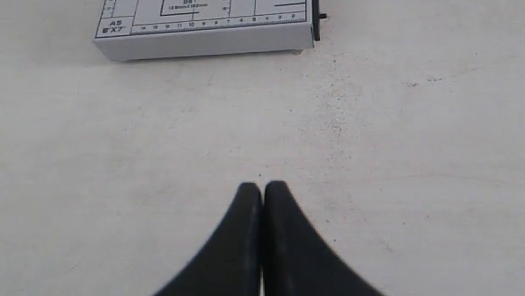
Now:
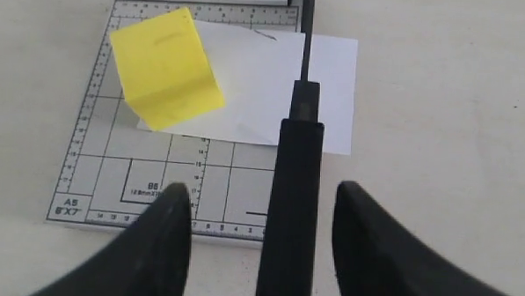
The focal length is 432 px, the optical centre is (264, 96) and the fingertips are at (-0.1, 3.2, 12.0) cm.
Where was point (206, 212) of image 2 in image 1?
[238, 11]
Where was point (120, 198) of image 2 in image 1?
[160, 13]
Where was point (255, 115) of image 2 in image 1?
out of view
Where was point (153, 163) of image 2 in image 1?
out of view
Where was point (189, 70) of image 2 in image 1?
out of view
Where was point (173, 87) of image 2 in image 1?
out of view
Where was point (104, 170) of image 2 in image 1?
out of view
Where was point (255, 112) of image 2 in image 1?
out of view
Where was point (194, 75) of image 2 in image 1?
out of view
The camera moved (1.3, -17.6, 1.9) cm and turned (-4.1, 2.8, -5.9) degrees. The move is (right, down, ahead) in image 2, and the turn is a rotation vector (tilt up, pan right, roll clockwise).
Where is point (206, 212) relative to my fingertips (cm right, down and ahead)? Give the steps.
Match in image 1: (238, 11)
Lens distortion: small
Without the rotation = (238, 11) rotated by (4.1, -2.8, 5.9) degrees = (227, -25)
Shift in y = -25 − 212 = -237 px
Pixels from centre = -25 − 96 = -121 px
Depth = (focal length × move down − pixels from centre × move ahead) ÷ shift = (432 × (-17.6) − (-121) × 1.9) ÷ (-237) = (-7603.2 − (-229.9)) ÷ (-237) = -7373.3 ÷ (-237) = 31.1 cm
Right of the camera = (x − centre x) × depth ÷ focal length = (206 − 264) × 31.1 ÷ 432 = -4.2 cm
Down from the camera = (y − centre y) × depth ÷ focal length = (212 − 96) × 31.1 ÷ 432 = 8.4 cm
From the fingertips = (right, down, depth) − fingertips = (-4.2, 8.4, 31.1) − (-0.1, 3.2, 12.0) = (-4.1, 5.2, 19.1) cm
Between the fingers? no
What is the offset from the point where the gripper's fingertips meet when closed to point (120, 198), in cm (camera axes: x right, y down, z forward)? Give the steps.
Match in image 1: (160, 13)
Lens distortion: small
Without the rotation = (160, 13) rotated by (4.1, -2.8, 5.9) degrees = (146, -33)
Shift in y = -33 − 198 = -231 px
Pixels from centre = -33 − 96 = -129 px
Depth = (focal length × move down − pixels from centre × move ahead) ÷ shift = (432 × (-17.6) − (-129) × 1.9) ÷ (-231) = (-7603.2 − (-245.1)) ÷ (-231) = -7358.1 ÷ (-231) = 31.9 cm
Right of the camera = (x − centre x) × depth ÷ focal length = (120 − 264) × 31.9 ÷ 432 = -10.6 cm
Down from the camera = (y − centre y) × depth ÷ focal length = (198 − 96) × 31.9 ÷ 432 = 7.5 cm
From the fingertips = (right, down, depth) − fingertips = (-10.6, 7.5, 31.9) − (-0.1, 3.2, 12.0) = (-10.5, 4.3, 19.9) cm
Between the fingers? no
